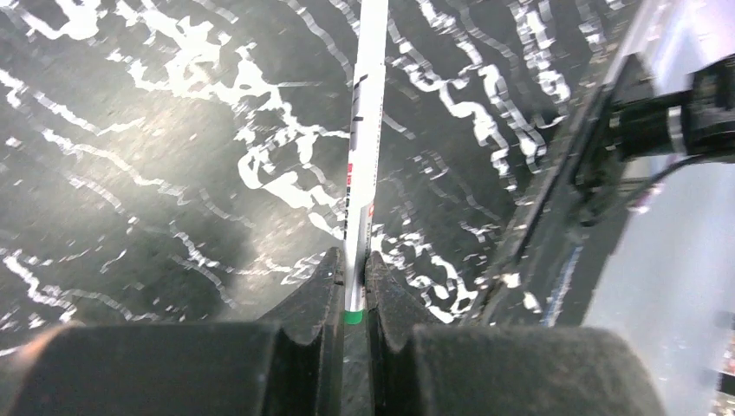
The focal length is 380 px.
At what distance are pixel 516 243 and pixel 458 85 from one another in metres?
0.153

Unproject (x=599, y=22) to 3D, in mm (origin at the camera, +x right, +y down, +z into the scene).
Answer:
(266, -211, 412)

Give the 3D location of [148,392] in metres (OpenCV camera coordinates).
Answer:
(-0.017, 0.015, 0.030)

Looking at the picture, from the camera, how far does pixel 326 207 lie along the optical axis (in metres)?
0.247

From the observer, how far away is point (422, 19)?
287mm

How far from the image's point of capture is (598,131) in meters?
0.397

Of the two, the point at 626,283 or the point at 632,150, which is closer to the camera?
the point at 632,150

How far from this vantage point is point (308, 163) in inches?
9.49

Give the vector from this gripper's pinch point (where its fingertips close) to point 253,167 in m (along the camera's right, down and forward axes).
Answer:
(-0.062, -0.044, 0.074)

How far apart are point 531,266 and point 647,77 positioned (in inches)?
11.80

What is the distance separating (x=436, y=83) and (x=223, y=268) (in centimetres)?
20.8

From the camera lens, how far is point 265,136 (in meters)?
0.227

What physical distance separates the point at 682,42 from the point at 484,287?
1.615 ft

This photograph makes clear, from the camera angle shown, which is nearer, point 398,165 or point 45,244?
point 45,244

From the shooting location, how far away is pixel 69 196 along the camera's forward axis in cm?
18.0

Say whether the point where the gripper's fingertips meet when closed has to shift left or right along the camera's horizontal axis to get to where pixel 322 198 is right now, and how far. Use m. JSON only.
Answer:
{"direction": "left", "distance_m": 0.022}

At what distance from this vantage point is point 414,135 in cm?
28.3

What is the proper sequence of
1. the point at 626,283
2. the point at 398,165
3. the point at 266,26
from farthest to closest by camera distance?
the point at 626,283, the point at 398,165, the point at 266,26

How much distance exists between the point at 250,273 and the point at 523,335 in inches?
8.15

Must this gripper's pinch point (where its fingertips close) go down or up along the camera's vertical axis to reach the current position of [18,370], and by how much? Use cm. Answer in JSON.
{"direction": "down", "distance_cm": 5.5}

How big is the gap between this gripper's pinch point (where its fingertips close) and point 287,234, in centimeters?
9.5

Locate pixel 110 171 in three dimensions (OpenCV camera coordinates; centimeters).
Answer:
(-12.7, -2.0, 18.8)

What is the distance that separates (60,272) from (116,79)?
0.326 ft

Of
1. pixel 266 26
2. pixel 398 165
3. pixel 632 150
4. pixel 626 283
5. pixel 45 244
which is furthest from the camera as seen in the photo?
pixel 626 283

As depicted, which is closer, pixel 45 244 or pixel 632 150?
pixel 45 244

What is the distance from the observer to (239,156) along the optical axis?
220 millimetres

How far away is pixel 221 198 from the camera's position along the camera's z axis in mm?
215
